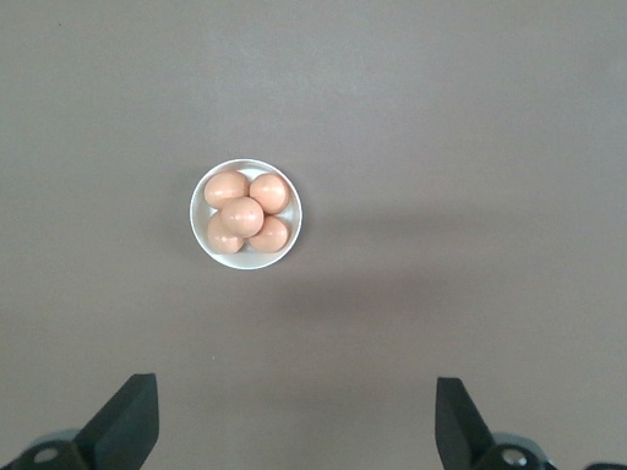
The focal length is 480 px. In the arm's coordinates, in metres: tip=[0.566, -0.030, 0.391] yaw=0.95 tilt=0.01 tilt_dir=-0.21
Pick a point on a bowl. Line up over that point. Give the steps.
Bowl: pixel (247, 257)
Where the gripper would land: (319, 224)
Offset right in the image ≈ -0.079 m
Offset up in the image ≈ -0.031 m
Image right, in the arm's axes = (cos(yaw), sin(yaw)) = (cos(0.95), sin(0.95)) = (0.582, 0.813)
Image up, in the arm's axes = (-sin(yaw), cos(yaw)) = (-0.813, 0.582)
Move = offset right × image right + offset up × image up = -0.079 × (0.582, 0.813) + (-0.031) × (-0.813, 0.582) = (-0.021, -0.082) m
Goal = tip + move = (0.566, -0.030) + (-0.021, -0.082) = (0.545, -0.112) m
Distance to move = √((-0.021)² + (-0.082)²) = 0.085 m
Already lined up (within 0.02 m)? 0.085 ≥ 0.02, so no
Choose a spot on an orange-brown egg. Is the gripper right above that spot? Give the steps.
Orange-brown egg: pixel (270, 189)
Where the gripper would land: (319, 224)
Offset right in the image ≈ -0.050 m
Offset up in the image ≈ 0.046 m
Image right, in the arm's axes = (cos(yaw), sin(yaw)) = (cos(0.95), sin(0.95)) = (0.582, 0.813)
Image up, in the arm's axes = (-sin(yaw), cos(yaw)) = (-0.813, 0.582)
Move = offset right × image right + offset up × image up = -0.050 × (0.582, 0.813) + 0.046 × (-0.813, 0.582) = (-0.066, -0.014) m
Goal = tip + move = (0.566, -0.030) + (-0.066, -0.014) = (0.500, -0.044) m
Distance to move = √((-0.066)² + (-0.014)²) = 0.067 m
Lined up (within 0.02 m)? 0.067 ≥ 0.02, so no
